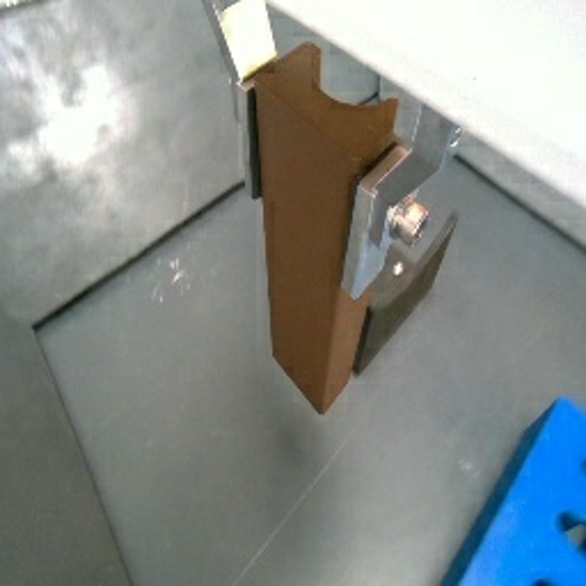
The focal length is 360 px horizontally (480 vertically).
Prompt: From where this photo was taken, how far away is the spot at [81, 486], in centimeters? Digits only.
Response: 25.9

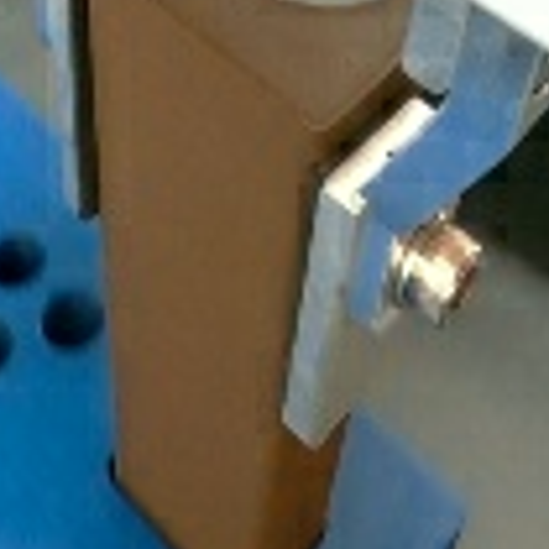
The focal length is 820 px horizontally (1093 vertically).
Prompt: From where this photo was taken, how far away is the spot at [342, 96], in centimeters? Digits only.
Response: 12.0

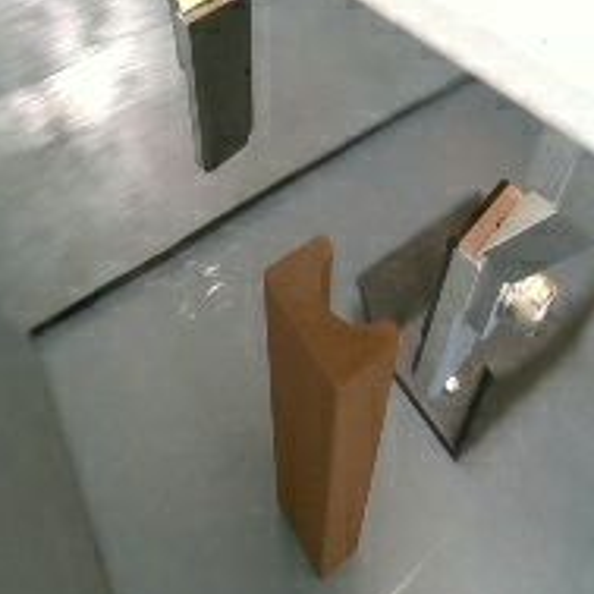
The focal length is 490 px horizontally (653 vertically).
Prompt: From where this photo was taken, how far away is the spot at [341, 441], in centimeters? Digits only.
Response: 18.2

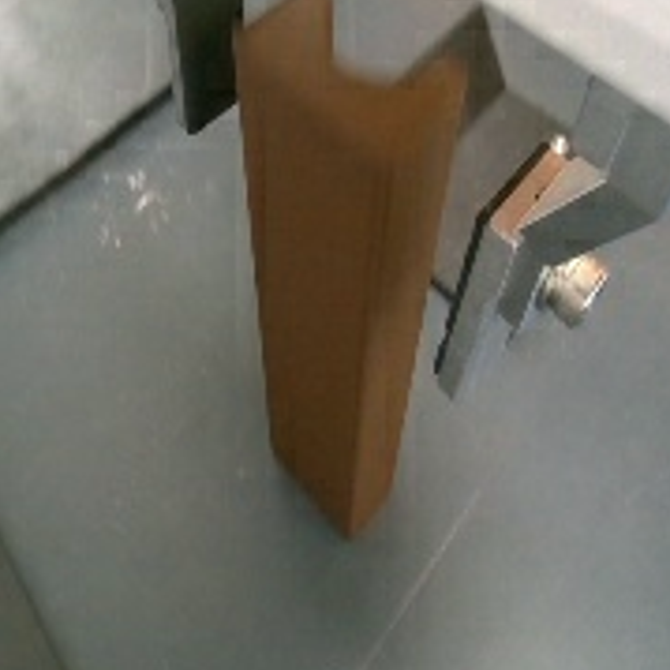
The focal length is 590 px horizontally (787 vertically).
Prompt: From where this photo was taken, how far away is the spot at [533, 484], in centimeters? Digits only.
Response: 25.3

